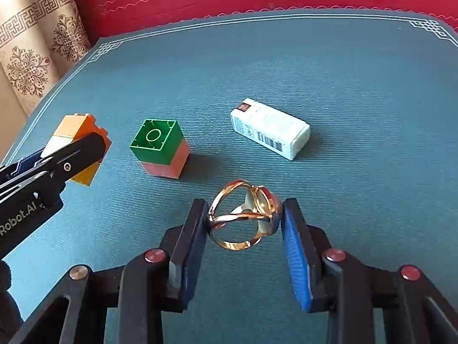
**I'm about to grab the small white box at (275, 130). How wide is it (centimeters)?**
3.1 centimeters.

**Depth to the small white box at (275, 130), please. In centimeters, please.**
20.0 centimeters.

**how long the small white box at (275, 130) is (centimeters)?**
6.6 centimeters.

